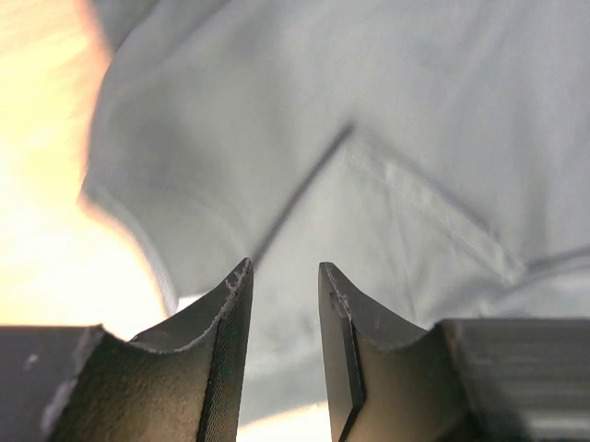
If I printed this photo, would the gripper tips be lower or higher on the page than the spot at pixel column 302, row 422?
Higher.

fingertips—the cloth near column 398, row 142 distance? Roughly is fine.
About 12 cm.

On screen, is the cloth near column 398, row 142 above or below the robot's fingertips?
Above.

